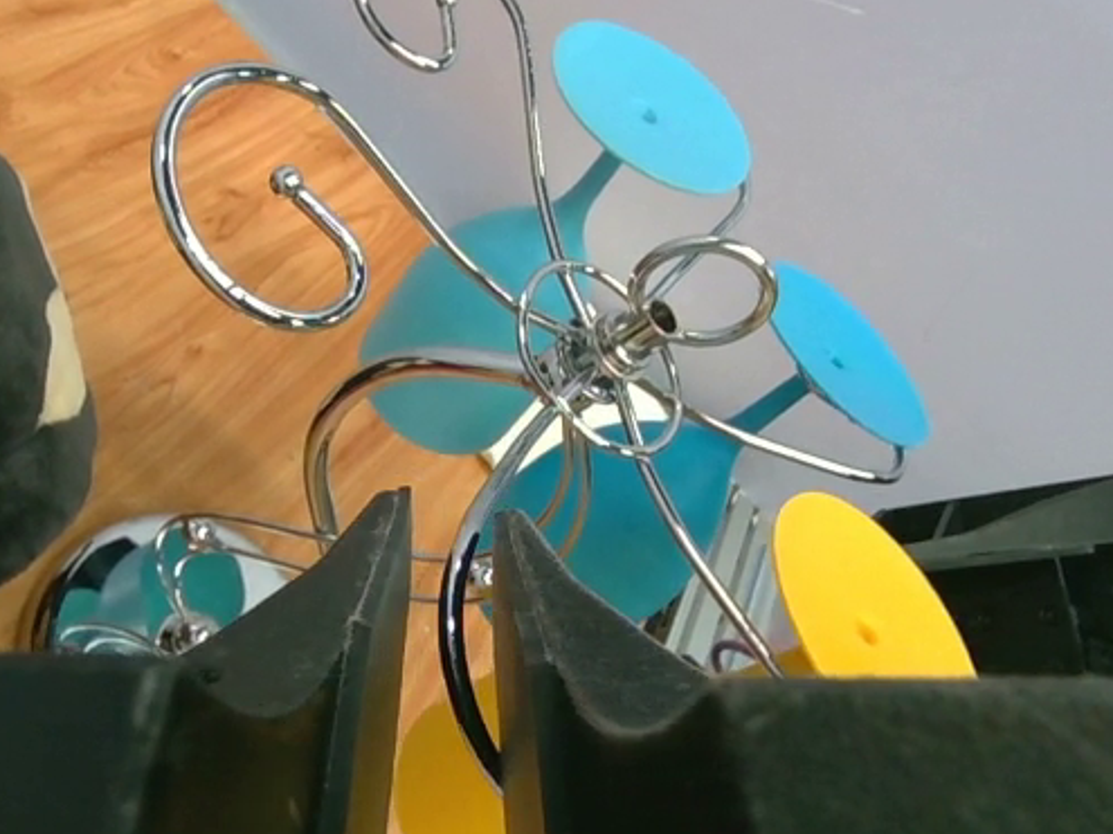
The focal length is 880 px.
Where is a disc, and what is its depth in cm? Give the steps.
Pixel: (635, 95)
Edges: (555, 41), (747, 175)
Size in pixels = √((747 - 555)² + (175 - 41)²) = 234 px
Physical size ≈ 7.4 cm
Depth = focal length × physical size / size in pixels = 880 × 7.4 / 234 = 27.8 cm
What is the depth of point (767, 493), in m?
0.82
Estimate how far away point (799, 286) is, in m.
0.30
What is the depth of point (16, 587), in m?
0.42
